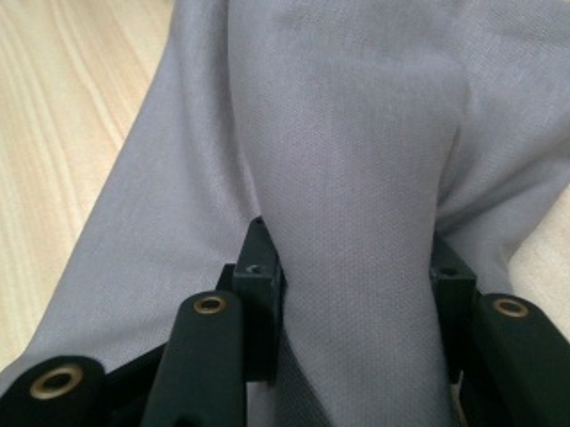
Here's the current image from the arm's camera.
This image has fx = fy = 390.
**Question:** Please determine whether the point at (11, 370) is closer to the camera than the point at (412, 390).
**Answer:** no

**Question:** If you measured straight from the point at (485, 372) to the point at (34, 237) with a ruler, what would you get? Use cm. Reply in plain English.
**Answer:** It comes to 15.8 centimetres.

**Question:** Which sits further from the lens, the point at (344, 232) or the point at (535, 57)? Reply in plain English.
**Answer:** The point at (535, 57) sits farther back.

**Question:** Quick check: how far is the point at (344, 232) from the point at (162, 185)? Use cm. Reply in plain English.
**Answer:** Close to 8.1 centimetres.

